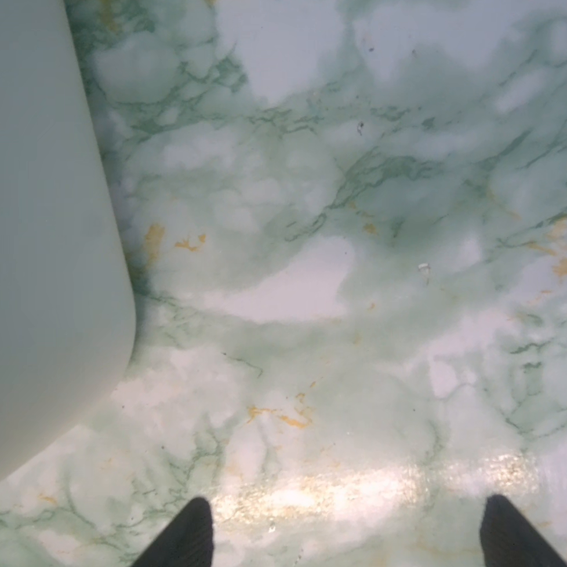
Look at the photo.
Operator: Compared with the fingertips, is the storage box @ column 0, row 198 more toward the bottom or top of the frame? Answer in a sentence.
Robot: The storage box @ column 0, row 198 is closer to the top edge than the fingertips.
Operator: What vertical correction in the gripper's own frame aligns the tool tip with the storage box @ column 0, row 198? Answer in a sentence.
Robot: The TCP, moving up or down in gripper coordinates to center on the storage box @ column 0, row 198, needs to go 6.4cm up.
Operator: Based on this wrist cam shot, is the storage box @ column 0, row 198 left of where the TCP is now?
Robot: Yes
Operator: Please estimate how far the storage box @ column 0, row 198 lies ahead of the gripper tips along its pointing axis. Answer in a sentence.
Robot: Counting only the direction the gripper points, the storage box @ column 0, row 198 is ahead of the jaw tips by 3.7cm.
